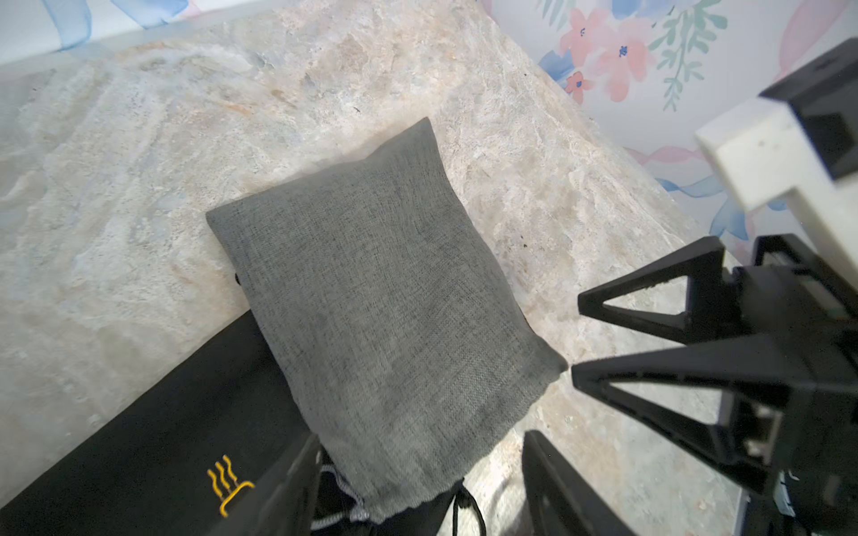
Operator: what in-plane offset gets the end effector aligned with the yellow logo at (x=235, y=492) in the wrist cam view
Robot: Left by 0.12 metres / down by 0.11 metres
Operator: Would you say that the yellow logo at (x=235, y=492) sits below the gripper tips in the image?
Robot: Yes
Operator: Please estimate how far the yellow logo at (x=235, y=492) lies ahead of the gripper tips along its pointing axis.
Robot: 0.05 metres
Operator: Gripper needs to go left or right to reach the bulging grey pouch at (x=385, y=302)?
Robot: Left
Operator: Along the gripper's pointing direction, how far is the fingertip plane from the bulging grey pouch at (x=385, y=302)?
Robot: 0.12 metres
